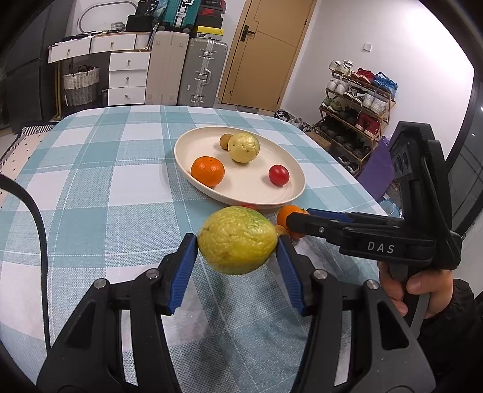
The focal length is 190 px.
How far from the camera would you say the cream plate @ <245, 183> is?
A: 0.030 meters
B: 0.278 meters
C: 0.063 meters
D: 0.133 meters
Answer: B
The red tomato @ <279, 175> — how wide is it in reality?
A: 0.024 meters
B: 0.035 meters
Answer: B
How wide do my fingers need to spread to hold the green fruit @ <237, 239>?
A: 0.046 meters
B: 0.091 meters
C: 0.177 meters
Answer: A
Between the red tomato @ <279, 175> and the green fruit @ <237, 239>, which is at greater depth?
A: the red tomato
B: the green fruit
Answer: A
